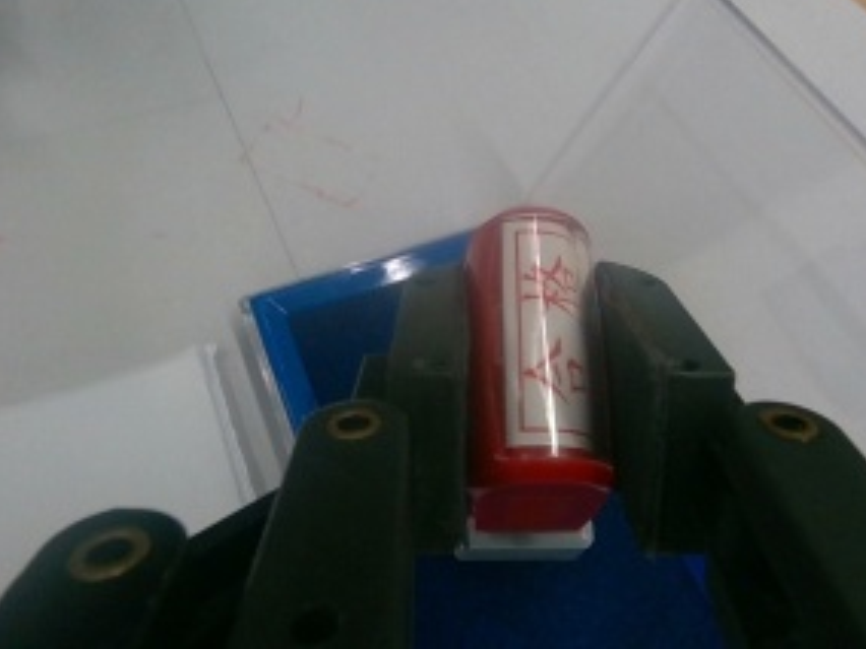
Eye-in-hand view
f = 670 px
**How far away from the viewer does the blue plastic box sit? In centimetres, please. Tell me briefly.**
About 17.5cm from the camera.

